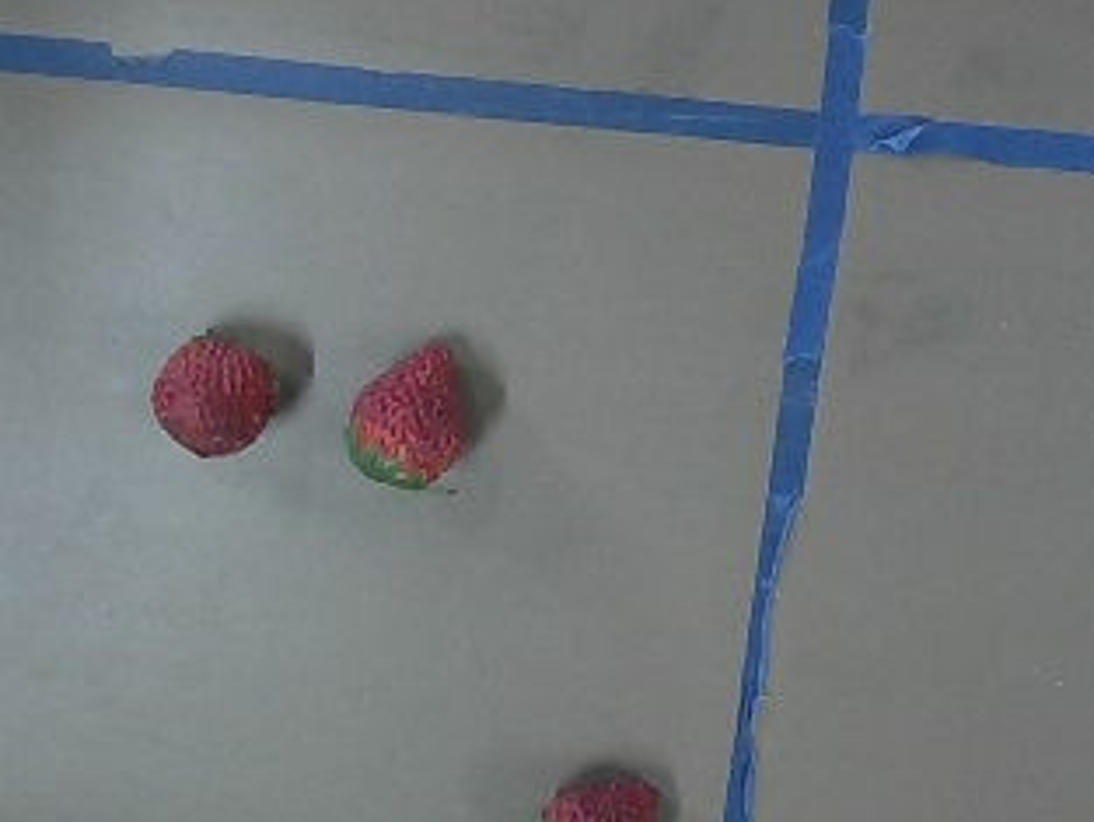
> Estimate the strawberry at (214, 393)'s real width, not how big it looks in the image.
It's about 2.9 centimeters across.
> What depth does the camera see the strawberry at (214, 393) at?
I'd say 41.3 centimeters.
